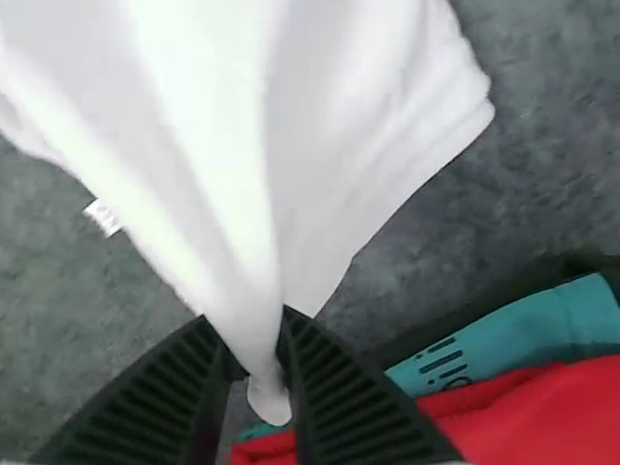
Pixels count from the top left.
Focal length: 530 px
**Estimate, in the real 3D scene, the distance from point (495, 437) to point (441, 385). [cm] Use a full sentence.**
The real-world distance between point (495, 437) and point (441, 385) is approximately 2.6 cm.

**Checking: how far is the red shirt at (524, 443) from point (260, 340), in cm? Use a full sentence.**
The vector from the red shirt at (524, 443) to point (260, 340) has a length of 12.2 cm.

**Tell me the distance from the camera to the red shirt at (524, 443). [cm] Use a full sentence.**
Seen from the camera, the red shirt at (524, 443) lies at a depth of 19.1 cm.

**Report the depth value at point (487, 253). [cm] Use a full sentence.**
Along the camera's viewing axis, point (487, 253) is 23.0 cm out.

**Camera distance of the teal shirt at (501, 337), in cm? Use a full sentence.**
The distance between the lens and the teal shirt at (501, 337) is 20.8 cm.

